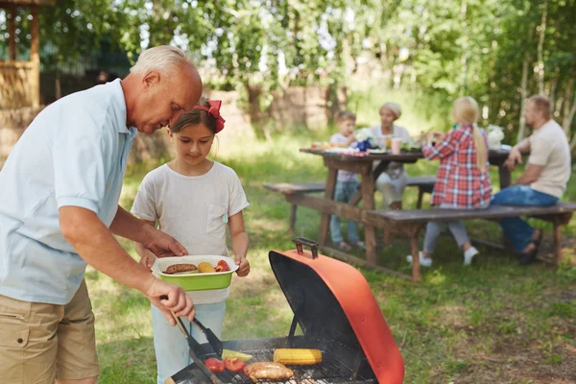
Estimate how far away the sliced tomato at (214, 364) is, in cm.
231.3
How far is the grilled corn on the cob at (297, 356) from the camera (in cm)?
250.8
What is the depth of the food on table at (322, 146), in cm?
719.5
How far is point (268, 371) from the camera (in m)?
2.34
